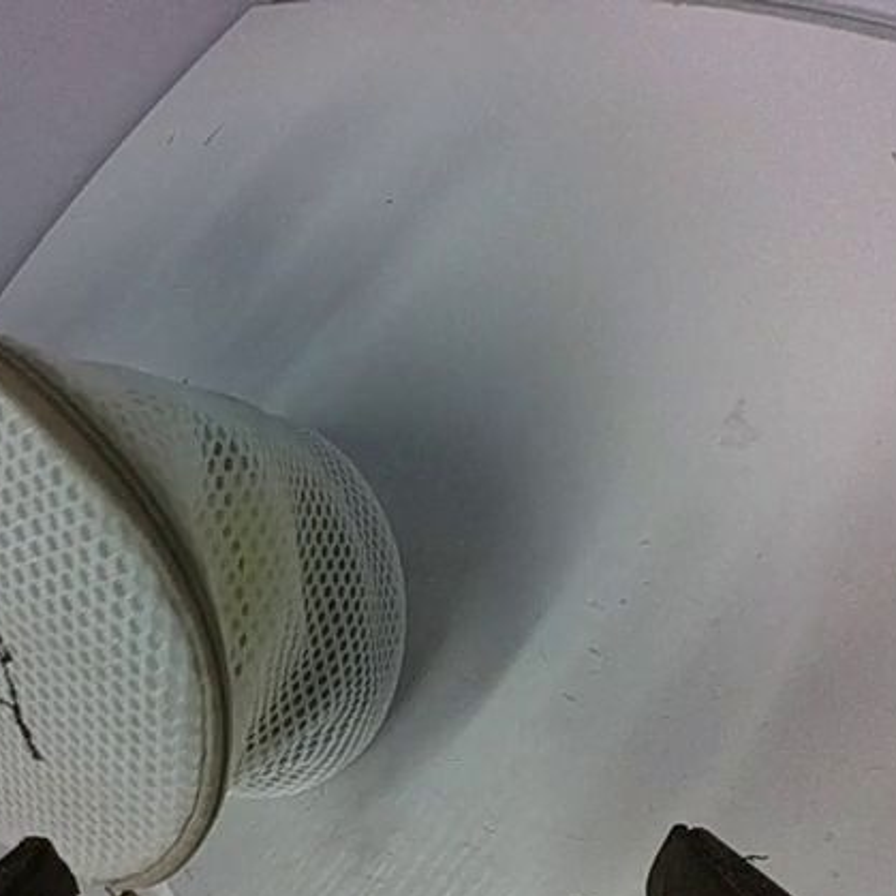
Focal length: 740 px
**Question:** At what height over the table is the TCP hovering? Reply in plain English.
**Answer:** I'd estimate 16.0 cm.

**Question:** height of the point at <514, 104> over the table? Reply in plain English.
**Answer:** Its height is 0.0 cm.

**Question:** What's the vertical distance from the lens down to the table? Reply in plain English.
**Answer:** The camera is at 25.4 cm.

